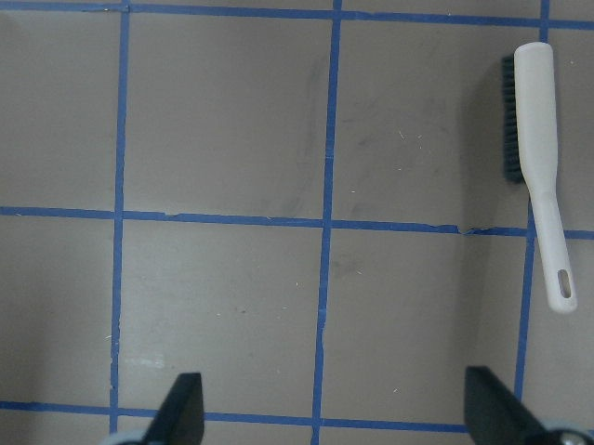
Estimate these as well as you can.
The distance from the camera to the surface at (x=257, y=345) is 20 inches.
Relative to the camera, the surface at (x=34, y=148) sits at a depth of 20 inches.
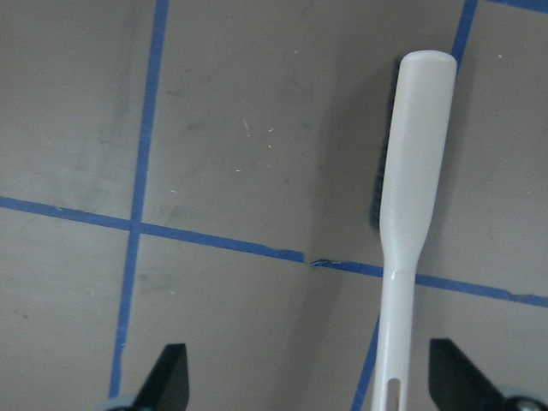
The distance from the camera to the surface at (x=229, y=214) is 14 inches.
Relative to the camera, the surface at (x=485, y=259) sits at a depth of 14 inches.
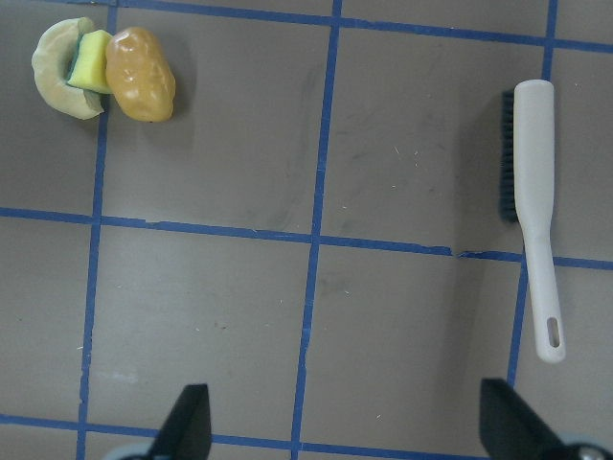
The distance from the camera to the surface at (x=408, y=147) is 19 inches.
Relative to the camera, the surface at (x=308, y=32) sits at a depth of 19 inches.
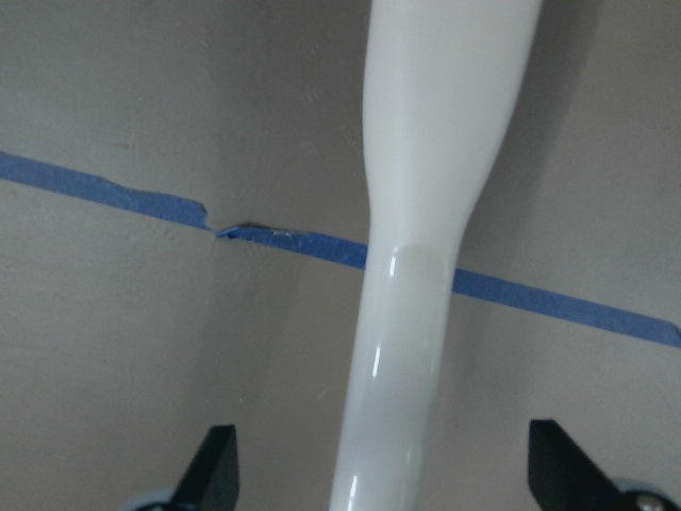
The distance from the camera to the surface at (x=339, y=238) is 7 inches.
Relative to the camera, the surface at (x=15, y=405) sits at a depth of 8 inches.
